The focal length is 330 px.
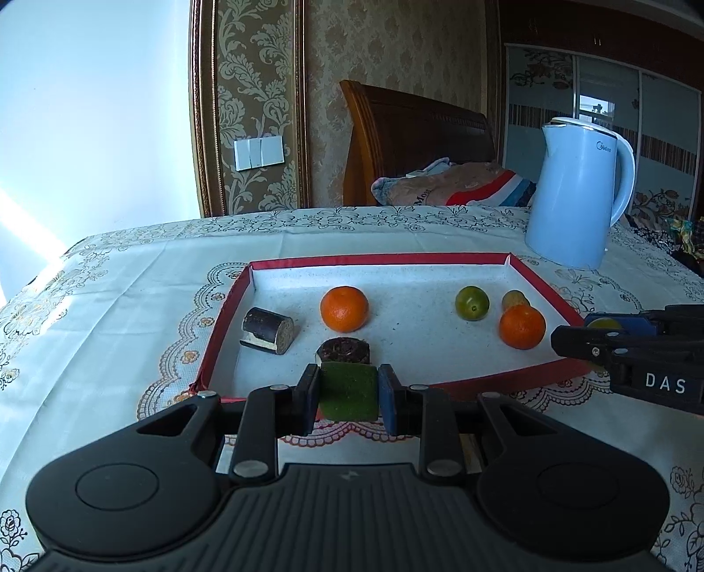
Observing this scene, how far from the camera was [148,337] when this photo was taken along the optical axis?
282 mm

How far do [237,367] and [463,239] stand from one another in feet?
1.318

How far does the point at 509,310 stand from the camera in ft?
0.889

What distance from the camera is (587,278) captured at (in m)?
0.390

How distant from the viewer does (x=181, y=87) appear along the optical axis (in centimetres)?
64.3

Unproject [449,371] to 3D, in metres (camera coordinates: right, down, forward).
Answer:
(0.082, 0.063, 0.251)

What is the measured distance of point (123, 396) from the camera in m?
0.214

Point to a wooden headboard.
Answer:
(413,145)

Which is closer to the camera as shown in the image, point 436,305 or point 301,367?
point 301,367

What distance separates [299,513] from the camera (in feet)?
0.157

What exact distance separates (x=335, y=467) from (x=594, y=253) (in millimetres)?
546

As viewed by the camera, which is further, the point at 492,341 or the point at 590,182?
the point at 590,182

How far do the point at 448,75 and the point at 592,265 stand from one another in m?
1.900

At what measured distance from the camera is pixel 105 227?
68.1 centimetres

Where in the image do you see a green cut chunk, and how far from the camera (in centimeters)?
[348,389], 13.4 centimeters

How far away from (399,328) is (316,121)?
103.1 cm

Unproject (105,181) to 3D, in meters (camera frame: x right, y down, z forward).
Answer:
(-0.609, -0.284, 0.633)

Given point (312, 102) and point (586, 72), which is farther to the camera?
point (586, 72)

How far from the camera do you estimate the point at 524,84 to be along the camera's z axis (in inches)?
104.84

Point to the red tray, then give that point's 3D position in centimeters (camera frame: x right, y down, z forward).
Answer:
(548,288), at (21.5, -0.5, 30.5)
